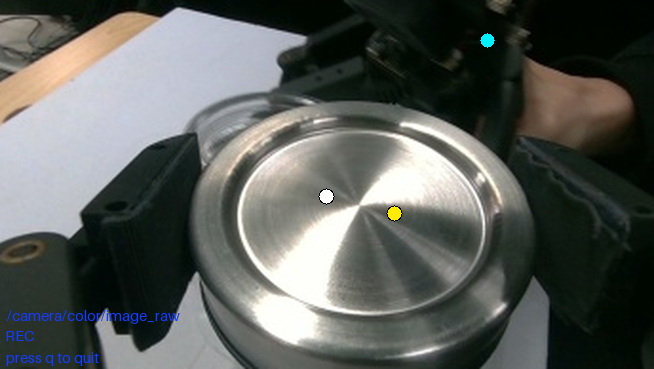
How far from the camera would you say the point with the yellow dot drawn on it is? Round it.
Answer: 9 centimeters
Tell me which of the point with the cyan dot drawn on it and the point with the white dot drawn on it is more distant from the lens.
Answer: the point with the cyan dot drawn on it
